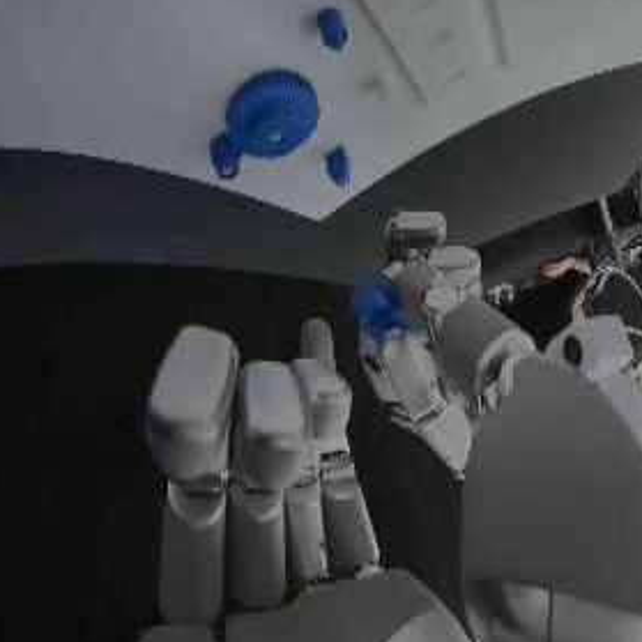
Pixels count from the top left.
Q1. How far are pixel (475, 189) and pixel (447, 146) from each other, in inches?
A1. 5.6 in

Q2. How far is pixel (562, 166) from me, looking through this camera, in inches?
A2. 14.1 in

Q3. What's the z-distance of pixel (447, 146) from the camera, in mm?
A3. 301 mm

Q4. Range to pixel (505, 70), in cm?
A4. 19.2 cm

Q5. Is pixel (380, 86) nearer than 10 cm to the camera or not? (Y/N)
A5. N

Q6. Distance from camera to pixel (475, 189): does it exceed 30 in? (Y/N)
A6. N

